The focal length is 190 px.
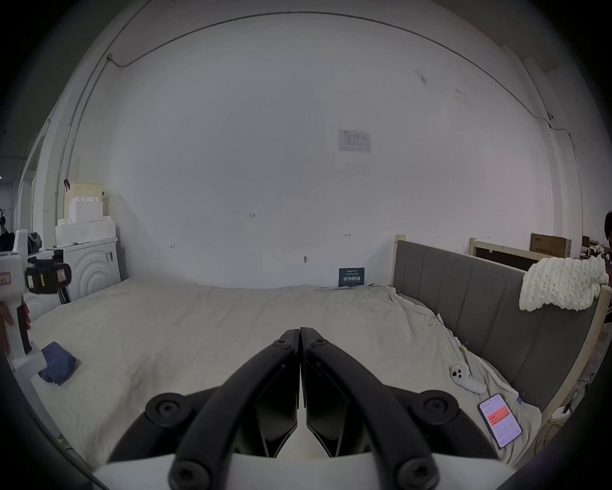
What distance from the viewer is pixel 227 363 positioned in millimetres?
460

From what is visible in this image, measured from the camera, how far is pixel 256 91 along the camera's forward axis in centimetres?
102.9

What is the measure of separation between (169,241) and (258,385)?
4.869ft

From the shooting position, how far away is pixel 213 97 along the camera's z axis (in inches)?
40.00

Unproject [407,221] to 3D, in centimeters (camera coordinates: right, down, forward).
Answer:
(70.5, -16.4, 118.7)

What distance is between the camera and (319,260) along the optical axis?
3.949ft

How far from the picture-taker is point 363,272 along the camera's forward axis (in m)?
1.220

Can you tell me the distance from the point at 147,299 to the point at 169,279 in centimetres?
41.0

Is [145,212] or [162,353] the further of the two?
[145,212]

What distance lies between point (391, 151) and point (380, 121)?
0.245 m

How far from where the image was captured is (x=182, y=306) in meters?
0.786

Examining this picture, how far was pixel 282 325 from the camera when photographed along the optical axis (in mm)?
705

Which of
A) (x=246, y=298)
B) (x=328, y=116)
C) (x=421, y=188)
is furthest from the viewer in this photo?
(x=421, y=188)

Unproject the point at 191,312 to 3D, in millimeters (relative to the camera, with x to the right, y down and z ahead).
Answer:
(-536, 316, 738)

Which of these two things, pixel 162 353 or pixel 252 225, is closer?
pixel 162 353

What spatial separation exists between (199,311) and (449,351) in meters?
1.029

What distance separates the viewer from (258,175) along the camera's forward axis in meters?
1.124

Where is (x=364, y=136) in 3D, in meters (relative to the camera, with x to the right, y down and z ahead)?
(0.398, -0.732, 1.106)

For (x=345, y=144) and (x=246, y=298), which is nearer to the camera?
(x=246, y=298)

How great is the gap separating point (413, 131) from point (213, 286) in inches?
72.97

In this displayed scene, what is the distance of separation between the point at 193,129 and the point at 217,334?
136.0 centimetres

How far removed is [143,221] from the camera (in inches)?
44.43

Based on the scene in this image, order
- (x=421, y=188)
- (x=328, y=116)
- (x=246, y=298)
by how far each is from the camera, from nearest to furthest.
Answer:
(x=246, y=298) → (x=328, y=116) → (x=421, y=188)
